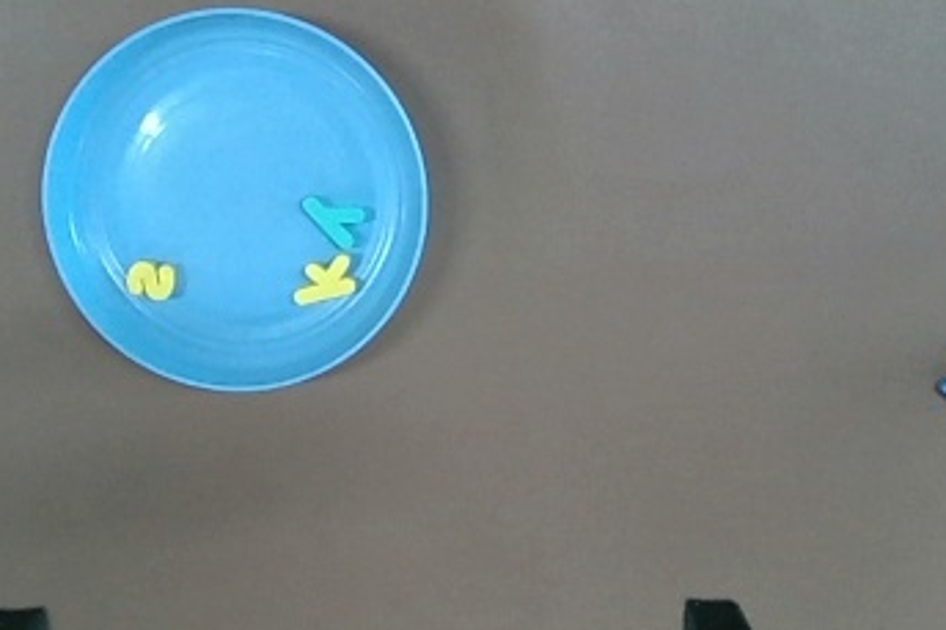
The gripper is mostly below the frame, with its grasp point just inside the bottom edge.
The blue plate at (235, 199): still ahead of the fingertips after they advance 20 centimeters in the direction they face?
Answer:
yes
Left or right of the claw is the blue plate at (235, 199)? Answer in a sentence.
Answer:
For alignment with the blue plate at (235, 199), the direction of travel is left.
